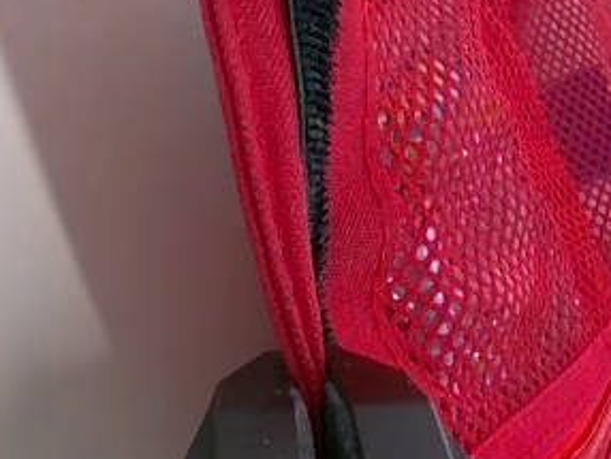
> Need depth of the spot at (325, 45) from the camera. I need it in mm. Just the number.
97
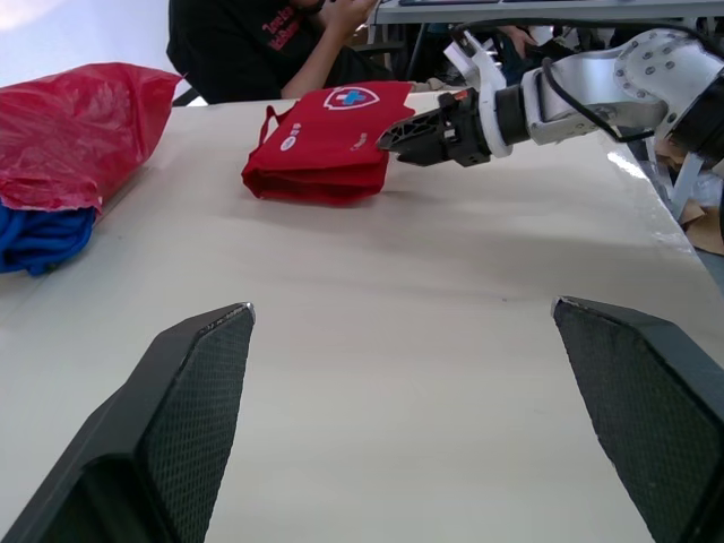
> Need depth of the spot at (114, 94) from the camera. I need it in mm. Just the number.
493
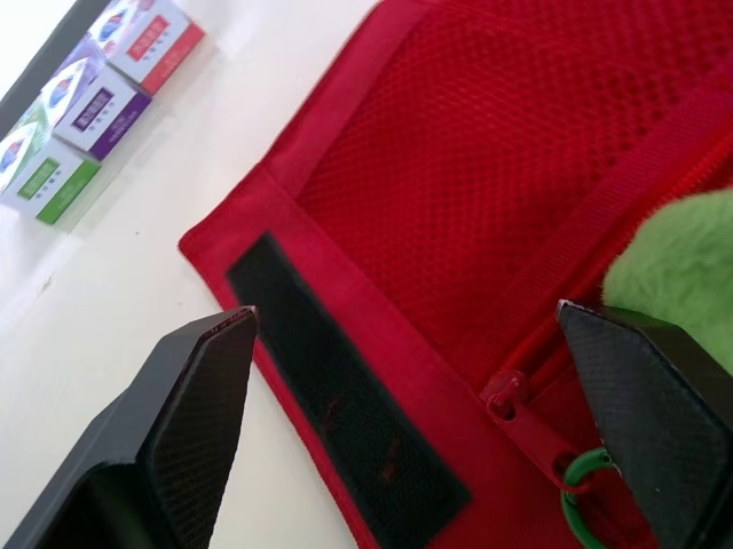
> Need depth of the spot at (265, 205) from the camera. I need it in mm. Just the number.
186
